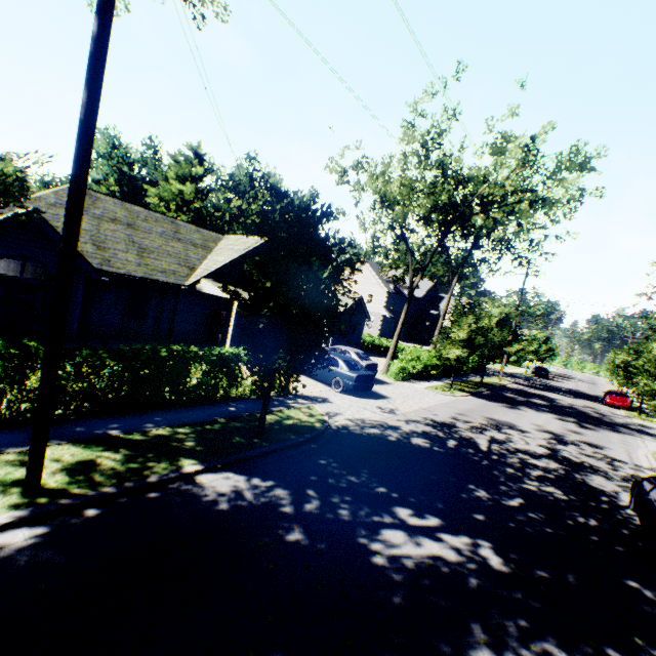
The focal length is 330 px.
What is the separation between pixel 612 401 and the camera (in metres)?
31.1

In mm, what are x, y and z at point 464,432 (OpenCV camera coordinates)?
(5733, 4359, 13742)

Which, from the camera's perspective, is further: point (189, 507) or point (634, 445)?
point (634, 445)

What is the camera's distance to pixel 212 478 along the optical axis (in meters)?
6.88

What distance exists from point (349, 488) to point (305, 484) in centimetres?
102

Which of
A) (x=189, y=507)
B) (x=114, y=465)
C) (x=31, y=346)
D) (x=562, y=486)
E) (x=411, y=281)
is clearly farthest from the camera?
(x=411, y=281)

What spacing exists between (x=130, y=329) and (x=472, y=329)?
806 inches

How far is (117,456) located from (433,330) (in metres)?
55.2

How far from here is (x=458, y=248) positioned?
2262 cm

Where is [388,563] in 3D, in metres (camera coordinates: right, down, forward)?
(1.02, 3.93, 5.48)

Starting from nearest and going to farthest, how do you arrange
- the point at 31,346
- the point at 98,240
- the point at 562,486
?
the point at 31,346 → the point at 562,486 → the point at 98,240

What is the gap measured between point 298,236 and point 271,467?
5593mm

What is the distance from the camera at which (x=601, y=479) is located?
11594 mm

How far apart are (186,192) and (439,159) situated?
4356 cm

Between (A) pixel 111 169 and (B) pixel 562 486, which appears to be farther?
(A) pixel 111 169

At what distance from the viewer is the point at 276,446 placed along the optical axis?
28.4ft

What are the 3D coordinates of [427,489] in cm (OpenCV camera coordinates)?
(251, 406, 824)

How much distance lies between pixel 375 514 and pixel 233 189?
269 ft

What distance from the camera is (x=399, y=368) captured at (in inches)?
912

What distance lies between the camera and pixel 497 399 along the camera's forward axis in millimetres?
23281

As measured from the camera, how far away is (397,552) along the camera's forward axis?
577 cm

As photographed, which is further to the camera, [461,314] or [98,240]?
[461,314]

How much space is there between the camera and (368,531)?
6.19 meters
